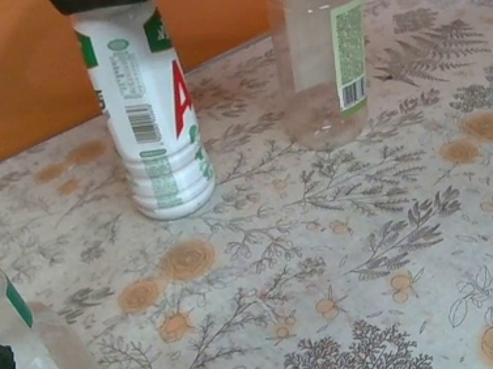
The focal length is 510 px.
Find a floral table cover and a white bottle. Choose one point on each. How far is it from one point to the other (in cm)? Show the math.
Floral table cover: at (307, 338), depth ~ 28.6 cm
White bottle: at (136, 73), depth ~ 31.5 cm
Offset across the image ~ 18.6 cm
Depth offset = 31.5 - 28.6 = 2.9 cm
Distance = sqrt(offset across the image**2 + depth offset**2) = sqrt(18.6**2 + 2.9**2) = 18.8 cm
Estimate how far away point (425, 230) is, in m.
0.333
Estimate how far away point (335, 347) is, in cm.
27.8
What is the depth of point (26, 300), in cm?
35.2
